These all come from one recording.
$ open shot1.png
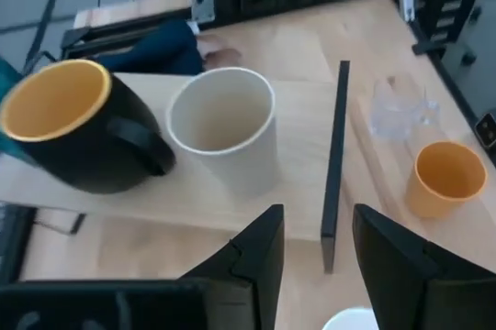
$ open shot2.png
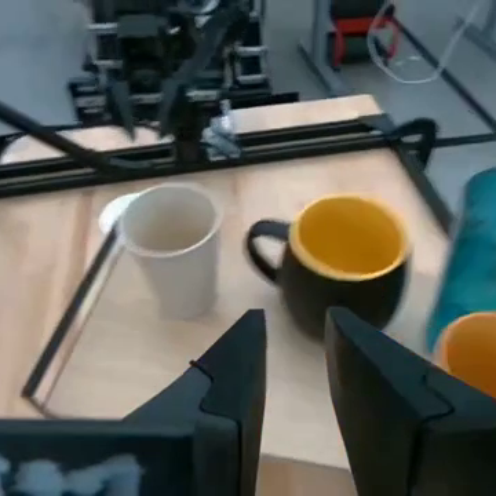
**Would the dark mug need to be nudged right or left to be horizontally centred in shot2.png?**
left

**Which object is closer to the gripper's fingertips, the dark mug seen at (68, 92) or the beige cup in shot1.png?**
dark mug

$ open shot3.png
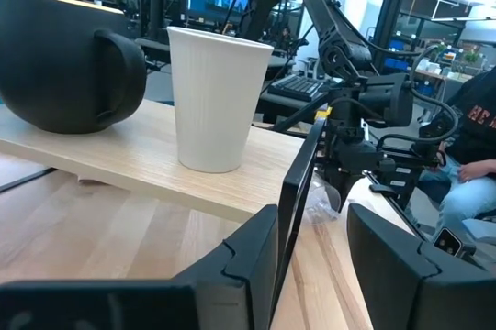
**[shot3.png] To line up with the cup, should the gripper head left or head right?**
left

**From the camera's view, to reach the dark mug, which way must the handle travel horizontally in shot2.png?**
right

